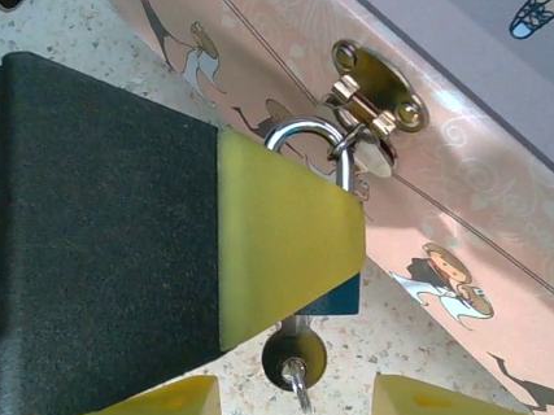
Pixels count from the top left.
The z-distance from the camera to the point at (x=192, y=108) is 8.4 in.
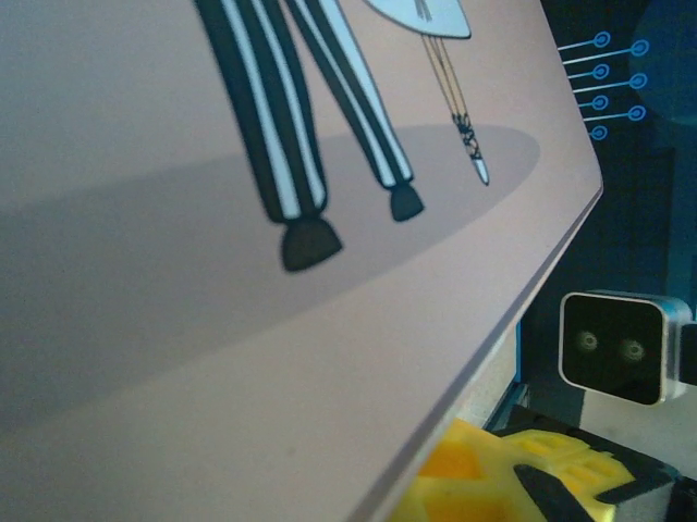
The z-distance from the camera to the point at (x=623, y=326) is 6.7 in.
